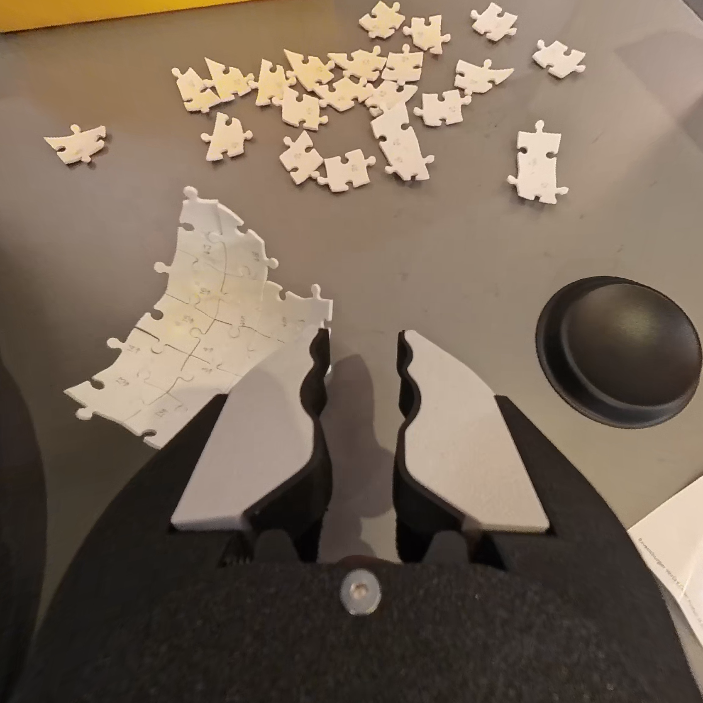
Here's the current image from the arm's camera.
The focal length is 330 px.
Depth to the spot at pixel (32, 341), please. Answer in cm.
20.9 cm
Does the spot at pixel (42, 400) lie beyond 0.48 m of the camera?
nope
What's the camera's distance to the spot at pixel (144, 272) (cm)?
21.8 cm
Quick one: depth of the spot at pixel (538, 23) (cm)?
26.1 cm
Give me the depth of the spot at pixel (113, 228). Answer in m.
0.228 m
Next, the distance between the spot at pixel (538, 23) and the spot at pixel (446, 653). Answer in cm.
39.0 cm
